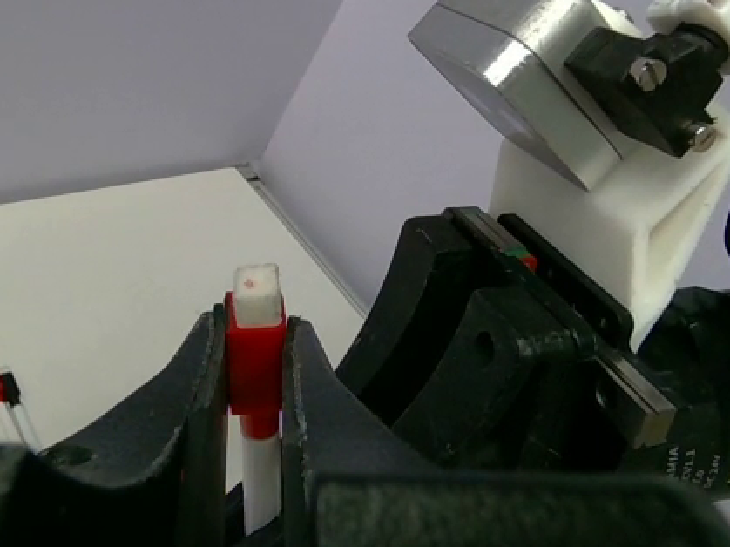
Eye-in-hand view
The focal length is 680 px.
**What depth would a depth sensor at the camera report for point (260, 0), in m? Round it. Answer in a sentence.**
Relative to the camera, point (260, 0) sits at a depth of 0.76 m.

**Report the depth value at point (445, 56). Use m. Round it. Answer in a sentence.**
The range from the camera to point (445, 56) is 0.14 m.

**From where the camera is, is point (129, 258) the more distant one compared to point (338, 105)? Answer yes or no.**
no

**Compared with point (79, 357), is point (335, 98) farther from the camera? Answer yes or no.**
yes

